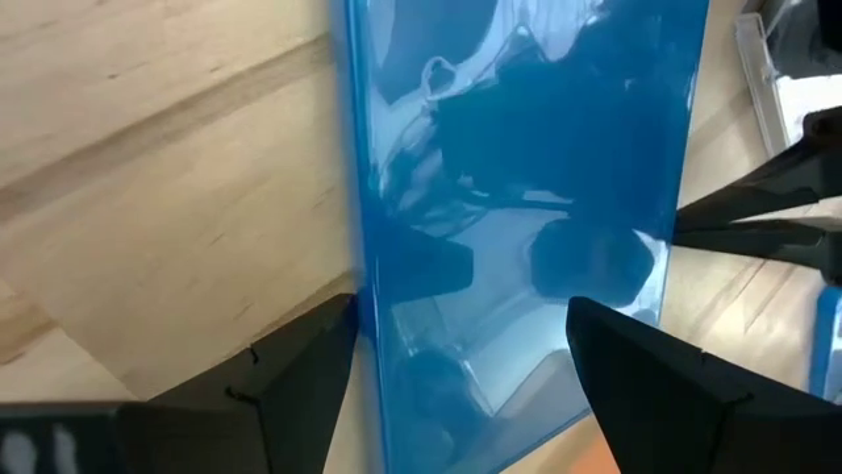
(1) Is the blue case at <516, 98> still farther away than 0.037m along the line the tool tip is pointing? Return a boolean.
Solution: false
(2) To get my fingers lined up with the blue case at <516, 98>, which way and how far do I move sideways (m)? Use signs: + is right.
Solution: 0.014
(3) Need the vertical delta between the gripper's pointing axis and the blue case at <516, 98> in gripper coordinates. Answer in m. Use signs: + is down.
Solution: -0.052
